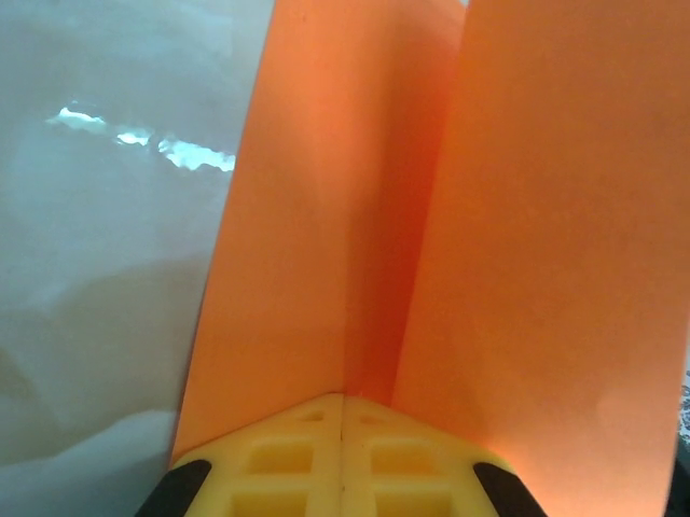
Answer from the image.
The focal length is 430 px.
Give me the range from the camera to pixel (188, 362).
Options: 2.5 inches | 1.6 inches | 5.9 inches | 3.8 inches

2.5 inches

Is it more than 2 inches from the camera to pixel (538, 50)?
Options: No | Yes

Yes

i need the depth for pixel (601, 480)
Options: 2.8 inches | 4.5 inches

2.8 inches

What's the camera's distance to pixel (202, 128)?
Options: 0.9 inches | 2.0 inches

2.0 inches

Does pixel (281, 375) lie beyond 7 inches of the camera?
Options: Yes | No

No

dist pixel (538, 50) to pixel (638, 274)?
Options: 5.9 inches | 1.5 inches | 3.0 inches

1.5 inches

